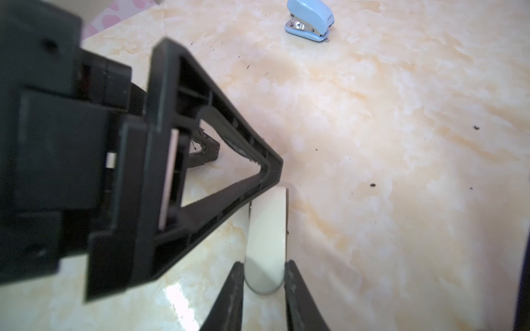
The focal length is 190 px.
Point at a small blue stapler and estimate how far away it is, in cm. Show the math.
Pixel: (310, 22)
Opposite edges: (291, 18), (333, 22)
Apparent size = √((333 - 291)² + (22 - 18)²) = 42 px
Actual size ≈ 5.2 cm
Distance from the camera = focal length · actual size / apparent size = 190 · 5.2 / 42 = 23.5 cm
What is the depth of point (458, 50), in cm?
21.3
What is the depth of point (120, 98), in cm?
8.3
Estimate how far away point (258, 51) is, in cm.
23.7
